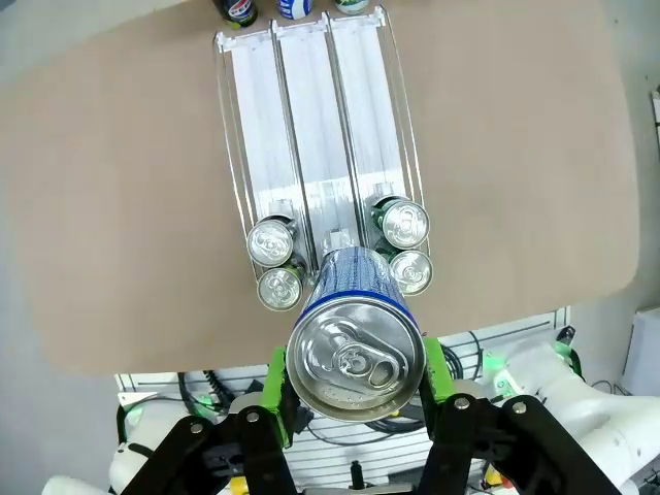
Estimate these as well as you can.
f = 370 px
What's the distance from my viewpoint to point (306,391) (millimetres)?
123 millimetres, roughly.
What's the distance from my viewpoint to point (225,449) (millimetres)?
95 millimetres, roughly.
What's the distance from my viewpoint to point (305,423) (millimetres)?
732 millimetres, roughly.
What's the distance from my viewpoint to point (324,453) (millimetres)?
769 millimetres, roughly.
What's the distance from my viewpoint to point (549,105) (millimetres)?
500 millimetres, roughly.
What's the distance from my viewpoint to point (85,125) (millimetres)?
495 millimetres, roughly.
